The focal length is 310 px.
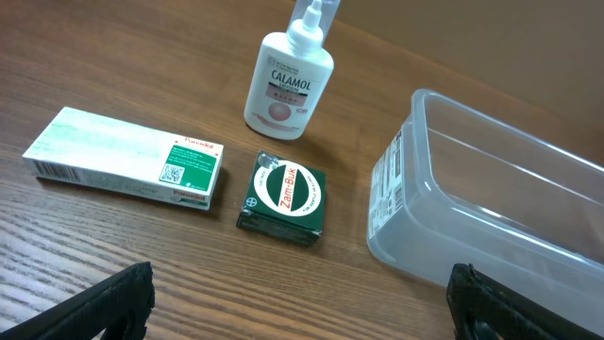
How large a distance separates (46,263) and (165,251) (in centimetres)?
6.5

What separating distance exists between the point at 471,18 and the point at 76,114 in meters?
0.585

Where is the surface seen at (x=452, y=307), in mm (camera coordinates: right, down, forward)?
(46, 42, 93)

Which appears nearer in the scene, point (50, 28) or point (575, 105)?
point (50, 28)

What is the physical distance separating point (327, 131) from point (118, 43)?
244 millimetres

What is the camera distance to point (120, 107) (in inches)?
10.72

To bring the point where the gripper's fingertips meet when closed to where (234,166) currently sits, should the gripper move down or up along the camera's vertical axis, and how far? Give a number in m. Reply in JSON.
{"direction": "up", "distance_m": 0.037}

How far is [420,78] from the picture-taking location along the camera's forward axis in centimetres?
51.3

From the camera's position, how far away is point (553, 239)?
351mm

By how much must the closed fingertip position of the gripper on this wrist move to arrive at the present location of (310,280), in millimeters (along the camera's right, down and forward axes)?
(7, 48, 134)

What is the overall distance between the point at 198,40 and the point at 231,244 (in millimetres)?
271

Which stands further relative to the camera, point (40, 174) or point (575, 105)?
point (575, 105)

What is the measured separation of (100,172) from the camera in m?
0.202

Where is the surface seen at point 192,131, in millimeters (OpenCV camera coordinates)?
(-101, -36, 281)

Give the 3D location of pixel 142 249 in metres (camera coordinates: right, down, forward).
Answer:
(-0.107, 0.053, 0.204)

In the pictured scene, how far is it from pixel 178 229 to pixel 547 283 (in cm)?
26.4

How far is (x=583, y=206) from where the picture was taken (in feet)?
1.031

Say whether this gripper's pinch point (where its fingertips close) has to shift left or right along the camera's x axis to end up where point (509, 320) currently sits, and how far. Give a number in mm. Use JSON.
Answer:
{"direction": "right", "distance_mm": 47}

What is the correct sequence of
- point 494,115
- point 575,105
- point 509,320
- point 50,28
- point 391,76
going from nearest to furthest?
point 509,320 < point 50,28 < point 391,76 < point 494,115 < point 575,105

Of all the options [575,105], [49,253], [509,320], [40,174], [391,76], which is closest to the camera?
[509,320]

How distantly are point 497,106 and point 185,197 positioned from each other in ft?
1.846

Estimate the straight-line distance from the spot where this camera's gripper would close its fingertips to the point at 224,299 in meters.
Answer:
0.128

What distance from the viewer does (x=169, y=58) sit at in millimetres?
336

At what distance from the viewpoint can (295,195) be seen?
0.791ft

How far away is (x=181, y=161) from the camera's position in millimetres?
222

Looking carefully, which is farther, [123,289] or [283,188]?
[283,188]

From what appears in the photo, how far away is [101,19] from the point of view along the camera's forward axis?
0.340 metres
